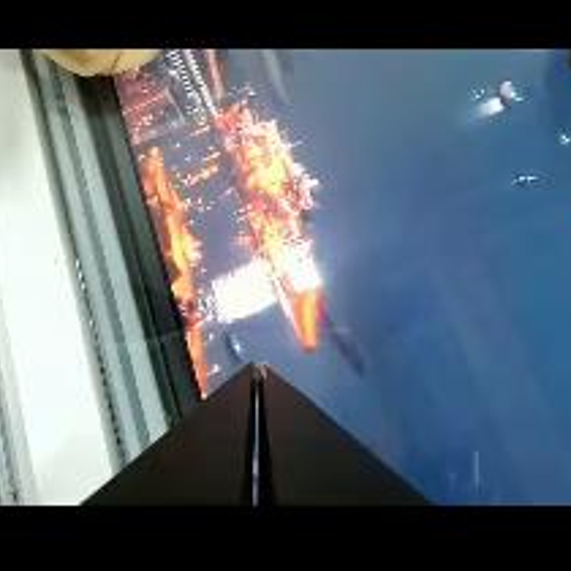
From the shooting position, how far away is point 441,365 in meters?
0.403

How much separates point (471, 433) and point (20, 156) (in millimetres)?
442

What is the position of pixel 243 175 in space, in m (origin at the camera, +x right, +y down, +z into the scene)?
(-0.033, -0.085, 0.486)

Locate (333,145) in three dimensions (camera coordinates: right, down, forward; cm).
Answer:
(3.5, -10.5, 47.3)

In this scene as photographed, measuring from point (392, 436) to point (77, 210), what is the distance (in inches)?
12.46

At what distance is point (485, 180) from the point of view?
43.4cm

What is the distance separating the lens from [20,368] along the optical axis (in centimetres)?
48.8

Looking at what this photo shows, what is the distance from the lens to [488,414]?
15.23 inches

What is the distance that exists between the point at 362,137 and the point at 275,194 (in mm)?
76

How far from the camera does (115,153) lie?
0.528 metres

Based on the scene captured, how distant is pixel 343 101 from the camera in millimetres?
482

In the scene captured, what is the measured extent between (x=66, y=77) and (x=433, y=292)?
38.6 centimetres

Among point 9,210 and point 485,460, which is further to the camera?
point 9,210

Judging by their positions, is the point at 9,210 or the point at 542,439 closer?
the point at 542,439

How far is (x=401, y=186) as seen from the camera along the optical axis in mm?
448

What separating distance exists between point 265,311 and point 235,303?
0.96 inches

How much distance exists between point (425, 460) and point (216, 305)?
18.1 centimetres

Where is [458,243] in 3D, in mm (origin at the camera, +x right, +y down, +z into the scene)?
(115, -28, 425)

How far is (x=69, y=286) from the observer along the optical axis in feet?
1.638

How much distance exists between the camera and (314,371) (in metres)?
0.422
